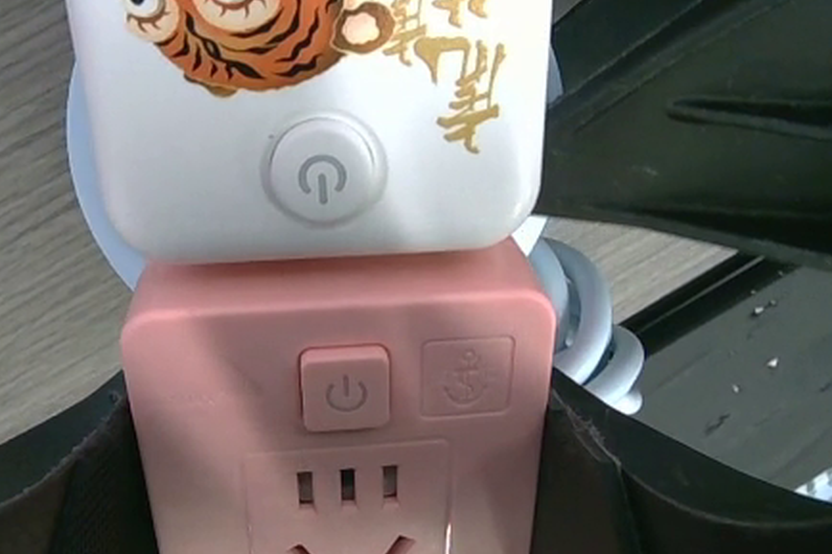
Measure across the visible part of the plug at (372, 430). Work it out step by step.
Physical size: about 5.6 cm
Edges: (141, 446), (541, 420)
Size in pixels = sqrt((541 - 141)^2 + (446 - 420)^2) = 401 px
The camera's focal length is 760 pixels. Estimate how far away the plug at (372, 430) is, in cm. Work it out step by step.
Distance = focal length * physical size / size in pixels = 760 * 5.6 / 401 = 10.6 cm
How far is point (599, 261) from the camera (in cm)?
24.1
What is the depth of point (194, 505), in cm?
10.7
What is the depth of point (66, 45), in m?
0.171
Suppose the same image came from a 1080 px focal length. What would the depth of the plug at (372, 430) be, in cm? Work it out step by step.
Distance = focal length * physical size / size in pixels = 1080 * 5.6 / 401 = 15.1 cm
